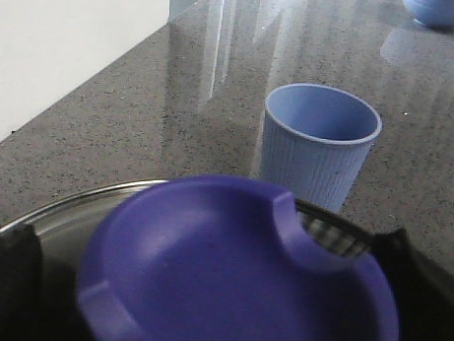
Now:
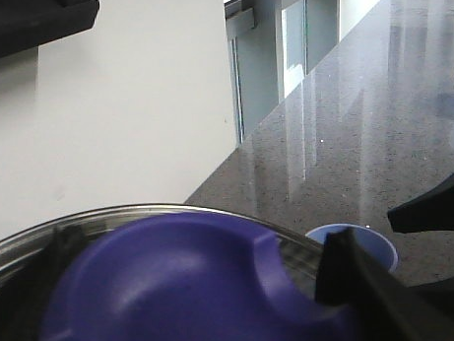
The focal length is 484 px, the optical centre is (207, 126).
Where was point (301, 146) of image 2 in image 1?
[241, 30]
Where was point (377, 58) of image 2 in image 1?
out of view
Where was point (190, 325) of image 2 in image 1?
moved
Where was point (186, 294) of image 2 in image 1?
moved
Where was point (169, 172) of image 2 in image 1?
[93, 26]
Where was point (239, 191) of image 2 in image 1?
[172, 64]
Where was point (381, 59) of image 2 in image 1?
out of view
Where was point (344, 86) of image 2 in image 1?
out of view
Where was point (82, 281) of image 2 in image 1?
on the gripper
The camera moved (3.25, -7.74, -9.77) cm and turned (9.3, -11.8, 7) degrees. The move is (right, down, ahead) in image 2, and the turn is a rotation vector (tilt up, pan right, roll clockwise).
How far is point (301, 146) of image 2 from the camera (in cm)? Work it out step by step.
Match in image 1: (241, 30)
Lens distortion: small
Without the rotation = (241, 30) rotated by (-9.3, 11.8, -7) degrees = (335, 98)
Parallax in y = 98 - 146 = -48 px
Pixels from centre = 98 - 126 = -28 px
Depth = (focal length * move down - pixels from centre * move ahead) / parallax = (484 * (-7.74) - (-28) * (-9.77)) / (-48) = (-3746.16 - 273.56) / (-48) = -4019.72 / (-48) = 83.7 cm
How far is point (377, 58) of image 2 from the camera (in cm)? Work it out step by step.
Match in image 1: out of view, so can't triangulate
Depth by eye ≈ 129.2 cm
